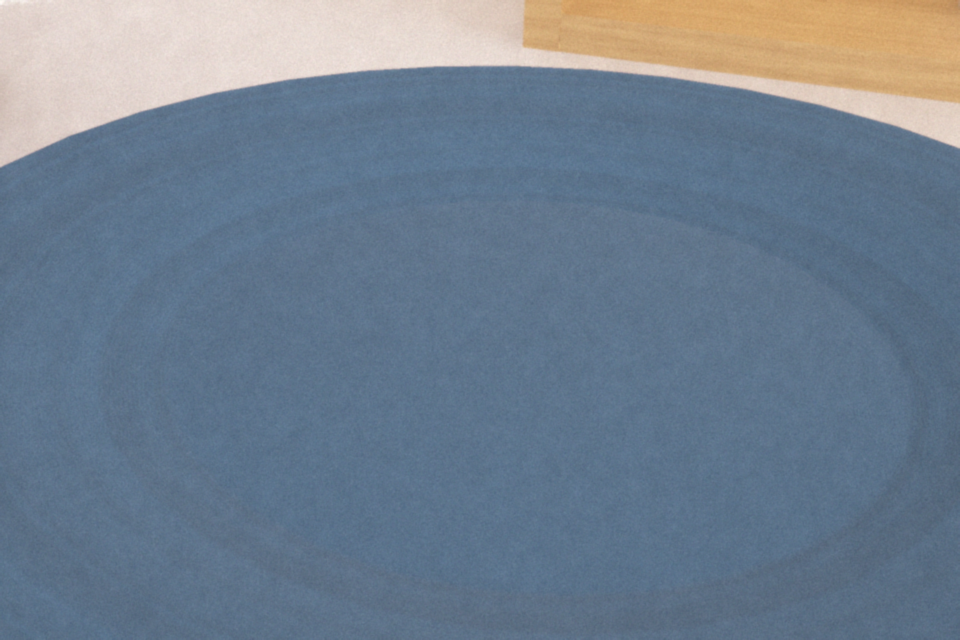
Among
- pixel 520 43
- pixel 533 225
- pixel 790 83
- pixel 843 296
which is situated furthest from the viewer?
pixel 520 43

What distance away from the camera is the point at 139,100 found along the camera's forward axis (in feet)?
1.15

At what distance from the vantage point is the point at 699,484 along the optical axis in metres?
0.19

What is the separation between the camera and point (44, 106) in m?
0.34

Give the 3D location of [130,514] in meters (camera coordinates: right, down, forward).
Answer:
(-0.050, 0.028, 0.167)

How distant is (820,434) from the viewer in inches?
7.84

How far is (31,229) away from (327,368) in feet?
0.23

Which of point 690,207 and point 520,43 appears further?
point 520,43

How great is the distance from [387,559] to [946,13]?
0.34 meters

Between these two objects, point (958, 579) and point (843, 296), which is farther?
point (843, 296)

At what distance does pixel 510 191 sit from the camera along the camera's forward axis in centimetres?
28.5

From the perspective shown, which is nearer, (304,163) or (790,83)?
(304,163)

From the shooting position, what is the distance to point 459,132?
11.76 inches

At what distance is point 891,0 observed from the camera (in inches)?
16.93

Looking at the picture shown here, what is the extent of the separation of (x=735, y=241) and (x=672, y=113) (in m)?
0.05

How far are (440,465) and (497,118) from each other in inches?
5.44

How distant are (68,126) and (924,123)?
254 millimetres

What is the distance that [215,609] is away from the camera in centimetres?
14.7

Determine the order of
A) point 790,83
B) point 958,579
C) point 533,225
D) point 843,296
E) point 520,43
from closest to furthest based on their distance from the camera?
point 958,579
point 843,296
point 533,225
point 790,83
point 520,43

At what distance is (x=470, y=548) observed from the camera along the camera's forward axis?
0.17m

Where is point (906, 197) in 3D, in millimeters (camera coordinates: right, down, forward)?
(97, -28, 263)

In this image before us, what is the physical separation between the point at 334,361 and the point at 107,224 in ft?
0.21

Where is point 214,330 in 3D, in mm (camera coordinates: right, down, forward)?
(-52, 2, 224)
